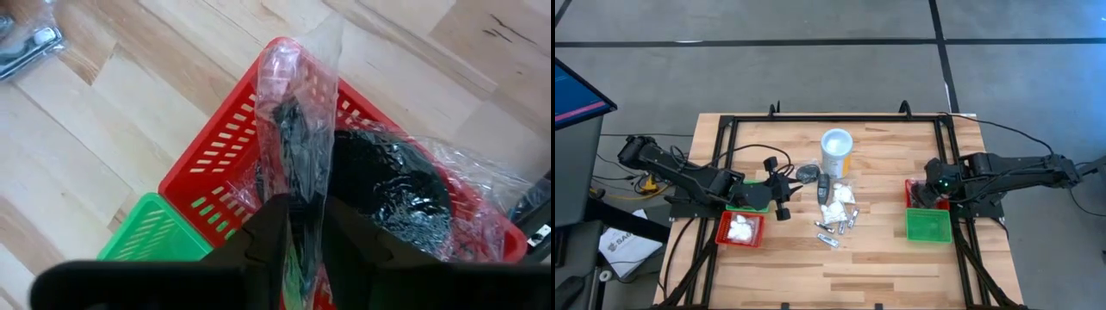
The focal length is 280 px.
Compute the distance along the gripper's forward axis from the finger tips to the bagged black round pot at <389, 190>. Measure in cm. Just the number.
=> 2.8
Is the red tray at <218, 150> at a distance of less than 15 cm from the tips of the gripper fingers?
=> yep
distance left right from fingers to the bagged black round pot at <389, 190>, in cm? Just the number. Positive means right.
=> 4.6
